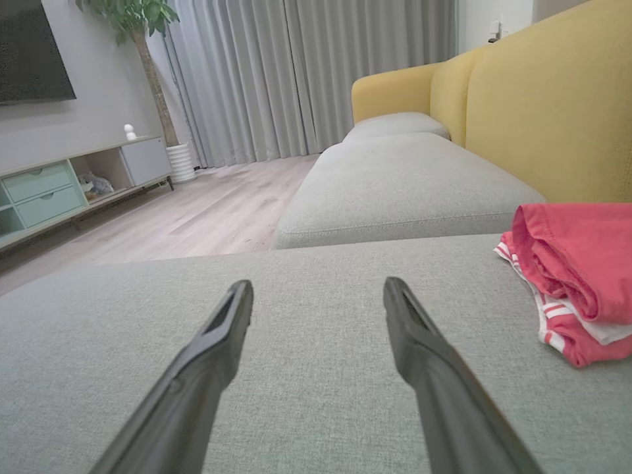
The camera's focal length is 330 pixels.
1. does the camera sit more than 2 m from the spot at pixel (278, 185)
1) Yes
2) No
1
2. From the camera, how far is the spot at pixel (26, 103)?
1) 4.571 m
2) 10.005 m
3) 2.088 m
3
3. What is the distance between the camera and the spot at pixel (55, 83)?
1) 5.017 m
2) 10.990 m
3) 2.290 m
3
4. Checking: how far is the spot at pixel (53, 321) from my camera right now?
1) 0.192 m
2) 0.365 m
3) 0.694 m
2
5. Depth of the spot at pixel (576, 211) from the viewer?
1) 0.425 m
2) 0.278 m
2
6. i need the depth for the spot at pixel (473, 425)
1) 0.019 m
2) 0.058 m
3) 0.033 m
2
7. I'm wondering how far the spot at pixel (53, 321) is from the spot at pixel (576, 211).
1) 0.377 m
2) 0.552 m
2
